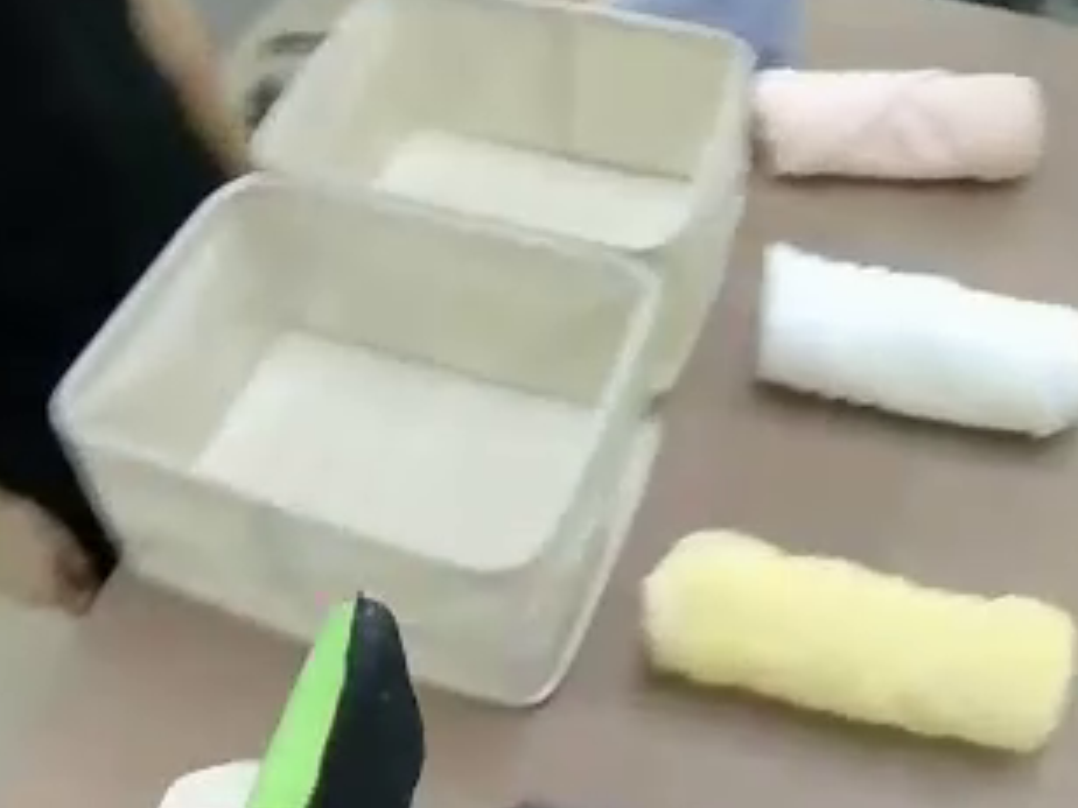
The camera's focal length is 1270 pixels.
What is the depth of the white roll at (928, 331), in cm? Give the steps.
Actual size: about 8.8 cm
Edges: (912, 413), (940, 276)
Size in the image = sqrt((940 - 912)^2 + (413 - 276)^2) = 140 px
Distance = focal length * actual size / size in the image = 1270 * 8.8 / 140 = 79.8 cm
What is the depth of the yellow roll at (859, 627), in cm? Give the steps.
Actual size: about 7.7 cm
Edges: (840, 714), (872, 570)
Size in the image = sqrt((872 - 840)^2 + (714 - 570)^2) = 148 px
Distance = focal length * actual size / size in the image = 1270 * 7.7 / 148 = 66.1 cm
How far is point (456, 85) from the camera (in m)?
0.953
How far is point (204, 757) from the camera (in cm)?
63.1
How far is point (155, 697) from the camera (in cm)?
65.4
